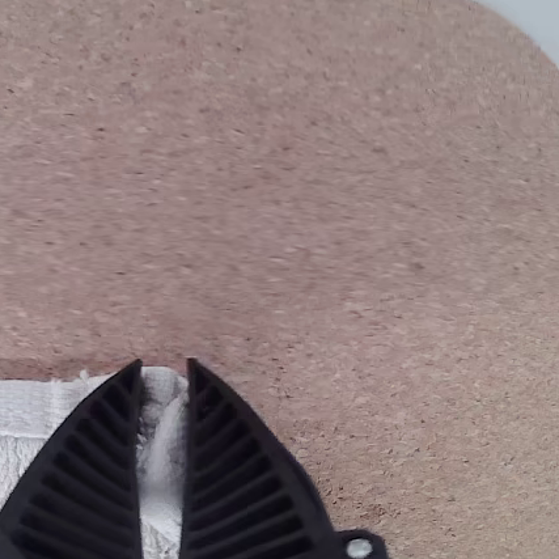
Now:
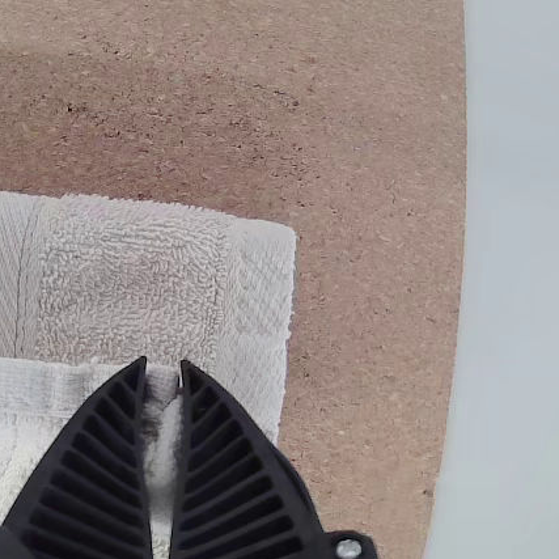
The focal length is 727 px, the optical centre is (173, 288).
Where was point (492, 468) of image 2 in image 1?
out of view
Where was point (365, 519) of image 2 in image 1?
out of view
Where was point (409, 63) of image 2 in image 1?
[529, 448]
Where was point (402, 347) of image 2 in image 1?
out of view
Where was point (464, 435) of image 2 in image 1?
out of view
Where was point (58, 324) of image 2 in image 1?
out of view
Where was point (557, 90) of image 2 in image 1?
out of view
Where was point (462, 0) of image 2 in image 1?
out of view
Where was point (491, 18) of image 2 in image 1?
out of view
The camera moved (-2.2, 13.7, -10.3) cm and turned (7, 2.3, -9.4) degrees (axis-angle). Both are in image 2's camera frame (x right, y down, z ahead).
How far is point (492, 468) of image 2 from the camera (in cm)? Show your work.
Match in image 1: out of view, so can't triangulate
Estimated depth ≈ 20.8 cm
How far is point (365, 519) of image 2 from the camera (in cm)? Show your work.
Match in image 1: out of view, so can't triangulate
Estimated depth ≈ 20.3 cm
